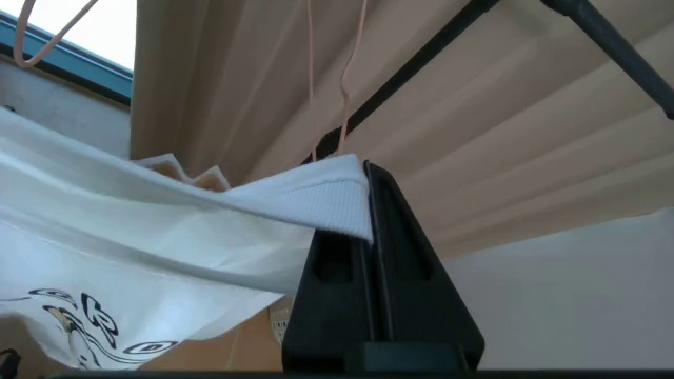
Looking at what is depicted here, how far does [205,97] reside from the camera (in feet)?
2.933

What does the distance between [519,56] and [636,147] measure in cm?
42.1

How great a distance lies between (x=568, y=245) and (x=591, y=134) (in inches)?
22.70

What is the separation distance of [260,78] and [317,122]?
0.177 metres

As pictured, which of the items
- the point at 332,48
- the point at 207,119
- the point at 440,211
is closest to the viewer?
the point at 332,48

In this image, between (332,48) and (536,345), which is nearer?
(332,48)

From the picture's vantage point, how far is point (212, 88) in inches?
33.69

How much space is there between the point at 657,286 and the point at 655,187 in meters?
0.284

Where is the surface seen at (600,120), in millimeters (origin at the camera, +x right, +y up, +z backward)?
(570, 147, -718)

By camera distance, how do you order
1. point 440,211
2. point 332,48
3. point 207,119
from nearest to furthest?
point 332,48 < point 207,119 < point 440,211

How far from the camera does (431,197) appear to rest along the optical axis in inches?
45.05

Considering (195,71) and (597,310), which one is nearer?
(195,71)

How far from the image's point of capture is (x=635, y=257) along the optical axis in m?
1.003

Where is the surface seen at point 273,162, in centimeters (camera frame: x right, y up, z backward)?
(-19.7, 8.4, -107.5)

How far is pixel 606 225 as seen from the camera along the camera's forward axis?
109.7 cm

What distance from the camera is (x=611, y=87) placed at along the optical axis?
636mm

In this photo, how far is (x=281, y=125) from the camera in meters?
0.927

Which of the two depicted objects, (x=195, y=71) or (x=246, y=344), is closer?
(x=195, y=71)

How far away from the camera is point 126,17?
3.223 ft

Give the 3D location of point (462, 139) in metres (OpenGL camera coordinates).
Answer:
(0.323, 0.126, -0.857)

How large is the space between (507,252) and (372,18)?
1132 millimetres

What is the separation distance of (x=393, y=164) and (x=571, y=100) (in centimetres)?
46.2

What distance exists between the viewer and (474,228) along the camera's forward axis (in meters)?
1.294
